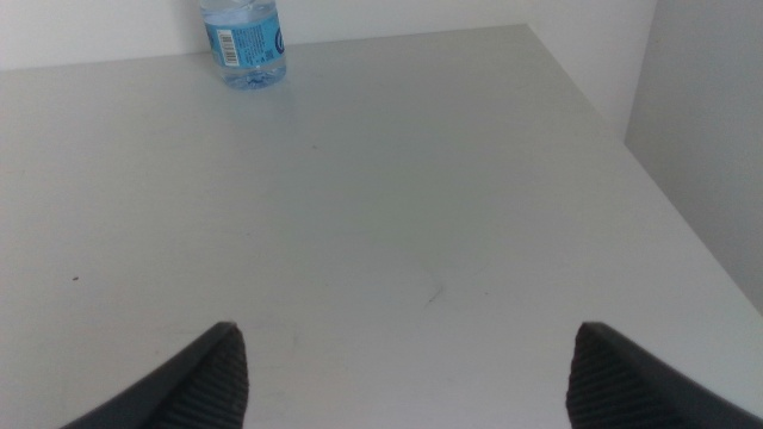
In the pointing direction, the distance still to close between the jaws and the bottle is forty-one centimetres.
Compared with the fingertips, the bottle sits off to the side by fourteen centimetres to the left.
